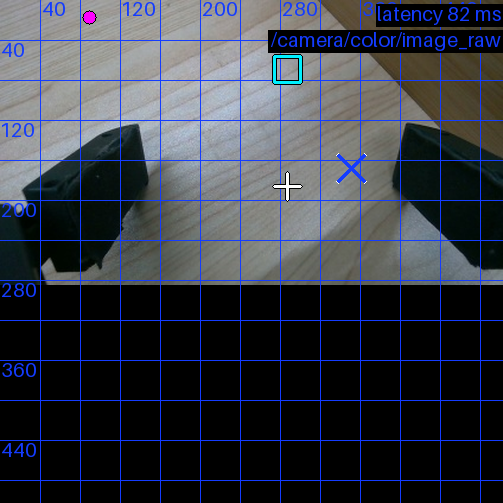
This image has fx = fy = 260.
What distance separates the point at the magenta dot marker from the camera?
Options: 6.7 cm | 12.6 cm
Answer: 12.6 cm
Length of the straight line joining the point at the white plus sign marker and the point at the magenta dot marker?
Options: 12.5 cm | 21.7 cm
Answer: 12.5 cm
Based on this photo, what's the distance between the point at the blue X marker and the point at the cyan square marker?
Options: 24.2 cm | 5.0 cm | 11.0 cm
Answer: 5.0 cm
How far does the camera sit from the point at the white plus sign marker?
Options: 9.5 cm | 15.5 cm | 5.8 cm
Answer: 9.5 cm
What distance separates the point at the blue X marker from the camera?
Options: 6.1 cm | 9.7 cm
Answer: 9.7 cm
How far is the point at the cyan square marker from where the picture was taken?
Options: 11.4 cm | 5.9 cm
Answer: 11.4 cm
